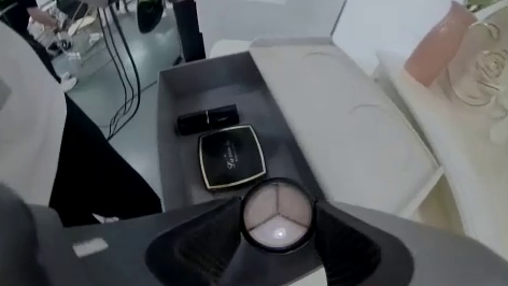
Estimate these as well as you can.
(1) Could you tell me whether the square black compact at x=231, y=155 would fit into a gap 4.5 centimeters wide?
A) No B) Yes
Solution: A) No
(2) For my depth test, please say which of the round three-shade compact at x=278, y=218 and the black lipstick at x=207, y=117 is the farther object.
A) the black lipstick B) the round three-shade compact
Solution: A) the black lipstick
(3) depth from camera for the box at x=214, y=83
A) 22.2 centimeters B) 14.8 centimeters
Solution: A) 22.2 centimeters
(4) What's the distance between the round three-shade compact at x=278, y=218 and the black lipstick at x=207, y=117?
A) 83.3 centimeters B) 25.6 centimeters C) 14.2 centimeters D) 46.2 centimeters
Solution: C) 14.2 centimeters
